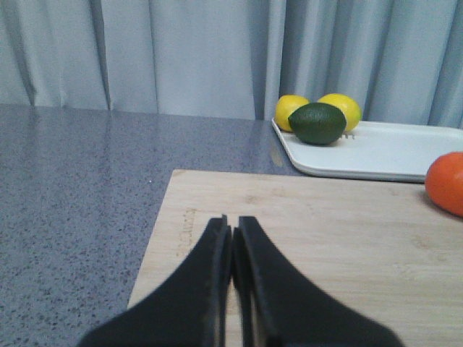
- Say whether the arm needs to shift left or right to align with the wooden cutting board @ (372,242).
- right
- How far off is the orange @ (444,176) from whoever took this picture?
- 33.1 centimetres
- does the tool need to go right to center on the orange @ (444,176)
(Y/N)
- Y
